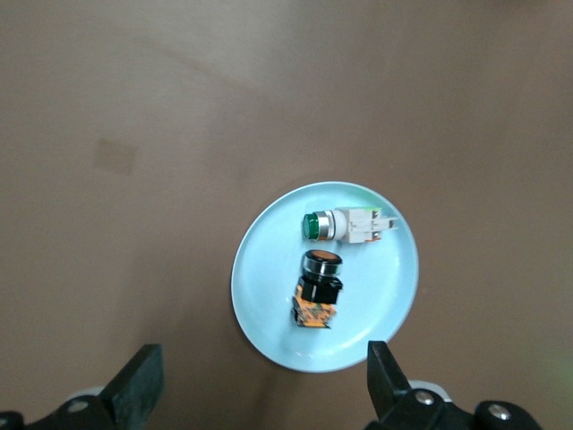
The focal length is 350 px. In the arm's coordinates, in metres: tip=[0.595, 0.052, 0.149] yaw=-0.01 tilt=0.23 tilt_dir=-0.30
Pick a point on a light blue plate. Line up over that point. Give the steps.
Light blue plate: pixel (379, 277)
Where the gripper would land: (241, 264)
Gap right in the picture ~ 0.138 m
Gap up in the picture ~ -0.027 m
Picture right, in the arm's axes = (cos(yaw), sin(yaw)) = (cos(-0.01), sin(-0.01)) = (1.000, -0.010)
Picture up, in the arm's axes = (-sin(yaw), cos(yaw)) = (0.010, 1.000)
Move = gap right * picture right + gap up * picture up = 0.138 * (1.000, -0.010) + (-0.027) * (0.010, 1.000) = (0.138, -0.028) m
New position = tip + move = (0.595, 0.052) + (0.138, -0.028) = (0.733, 0.024) m
Distance to move = sqrt(0.138**2 + (-0.028)**2) = 0.141 m
Already lined up (within 0.02 m)? 0.141 >= 0.02, so no
